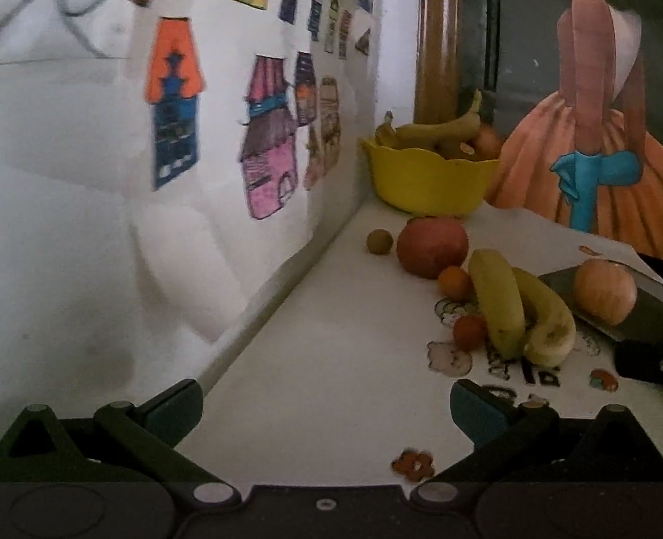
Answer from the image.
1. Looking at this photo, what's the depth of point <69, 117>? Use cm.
10.1
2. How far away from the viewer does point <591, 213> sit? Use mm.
788
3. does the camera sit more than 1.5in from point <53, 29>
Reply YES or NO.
YES.
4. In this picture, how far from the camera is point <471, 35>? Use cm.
71.4
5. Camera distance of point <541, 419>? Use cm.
8.1
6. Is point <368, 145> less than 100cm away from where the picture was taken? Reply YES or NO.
YES.
